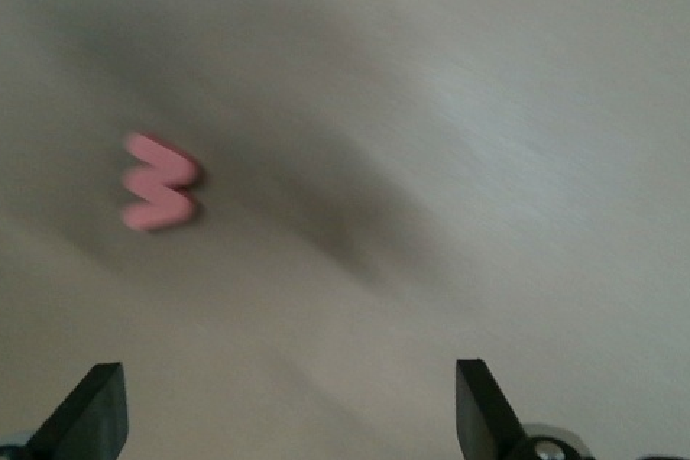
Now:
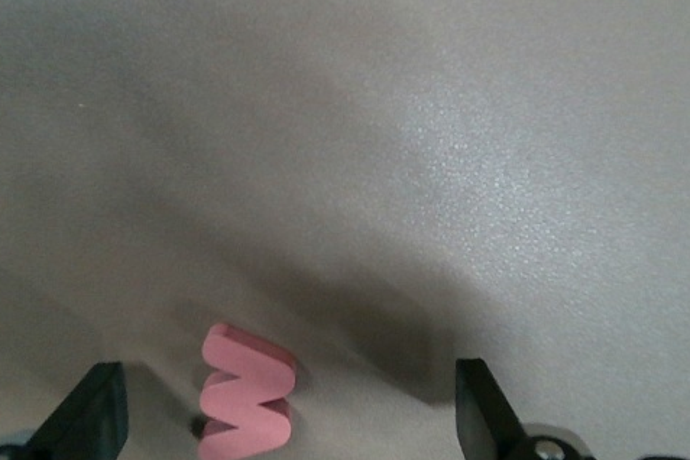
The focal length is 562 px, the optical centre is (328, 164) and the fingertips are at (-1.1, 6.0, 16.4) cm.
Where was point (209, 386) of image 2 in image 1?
[129, 169]
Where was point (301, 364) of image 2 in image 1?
[205, 168]
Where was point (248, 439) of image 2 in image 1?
[157, 209]
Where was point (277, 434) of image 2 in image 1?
[179, 209]
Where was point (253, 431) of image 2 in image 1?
[161, 204]
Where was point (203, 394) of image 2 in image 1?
[124, 174]
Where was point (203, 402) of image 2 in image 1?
[126, 181]
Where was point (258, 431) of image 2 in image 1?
[164, 205]
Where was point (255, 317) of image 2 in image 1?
[174, 134]
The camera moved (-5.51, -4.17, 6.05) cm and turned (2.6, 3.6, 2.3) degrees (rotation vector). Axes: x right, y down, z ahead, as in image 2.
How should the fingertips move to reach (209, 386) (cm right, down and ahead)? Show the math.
Match in image 1: (129, 169)
Lens distortion: small
Corrected for the turn = (129, 169) rotated by (-2.6, -3.6, -2.3) degrees = (89, 204)
Parallax in y = 204 - 386 = -182 px
Pixels from centre = 204 - 164 = 40 px
Depth = (focal length × move down - pixels from centre × move ahead) / parallax = (562 × (-4.17) - 40 × 6.05) / (-182) = (-2343.54 - 242) / (-182) = -2585.54 / (-182) = 14.2 cm
Right of the camera = (x - centre x) × depth / focal length = (209 - 328) × 14.2 / 562 = -3.0 cm
Down from the camera = (y - centre y) × depth / focal length = (386 - 164) × 14.2 / 562 = 5.6 cm
Offset = (right, down, depth) - fingertips = (-3.0, 5.6, 14.2) - (-1.1, 6.0, 16.4) = (-1.9, -0.4, -2.2) cm
Between the fingers? yes
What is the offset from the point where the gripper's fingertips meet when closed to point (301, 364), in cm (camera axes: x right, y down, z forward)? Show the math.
Match in image 1: (205, 168)
Lens distortion: small
Corrected for the turn = (205, 168) rotated by (-2.6, -3.6, -2.3) degrees = (168, 200)
Parallax in y = 200 - 364 = -164 px
Pixels from centre = 200 - 164 = 36 px
Depth = (focal length × move down - pixels from centre × move ahead) / parallax = (562 × (-4.17) - 36 × 6.05) / (-164) = (-2343.54 - 217.8) / (-164) = -2561.34 / (-164) = 15.6 cm
Right of the camera = (x - centre x) × depth / focal length = (301 - 328) × 15.6 / 562 = -0.7 cm
Down from the camera = (y - centre y) × depth / focal length = (364 - 164) × 15.6 / 562 = 5.6 cm
Offset = (right, down, depth) - fingertips = (-0.7, 5.6, 15.6) - (-1.1, 6.0, 16.4) = (0.4, -0.4, -0.8) cm
Between the fingers? yes
